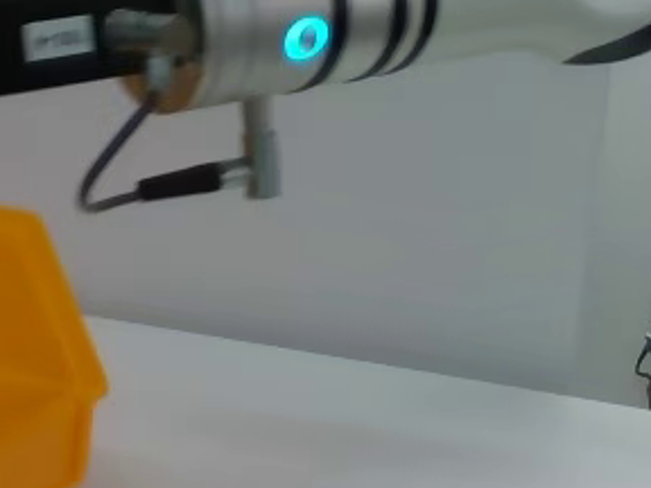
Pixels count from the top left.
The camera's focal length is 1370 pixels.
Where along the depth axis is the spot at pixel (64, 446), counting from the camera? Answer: ~489 mm
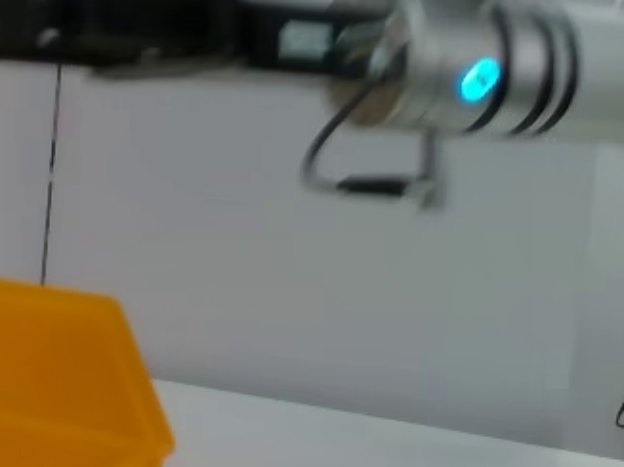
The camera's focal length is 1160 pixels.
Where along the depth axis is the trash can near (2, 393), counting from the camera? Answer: ~527 mm
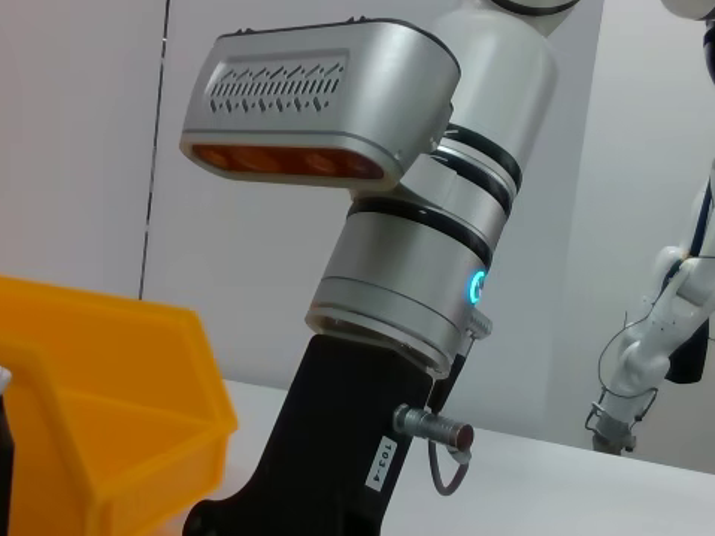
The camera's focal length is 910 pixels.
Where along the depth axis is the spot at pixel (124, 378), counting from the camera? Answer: ~526 mm
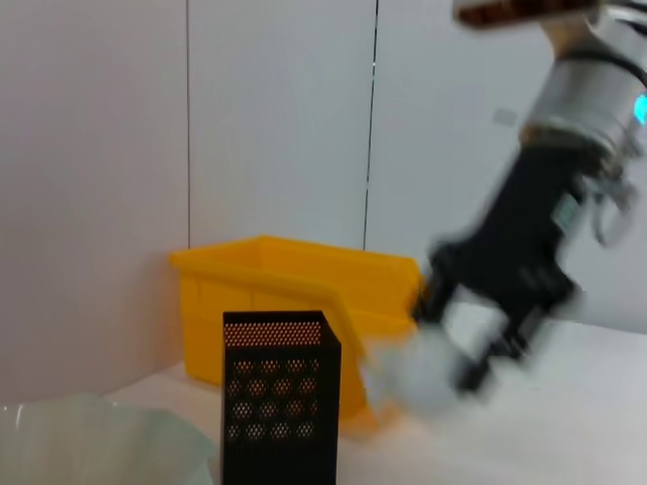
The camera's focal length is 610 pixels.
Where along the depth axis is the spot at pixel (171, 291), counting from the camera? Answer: ~603 mm
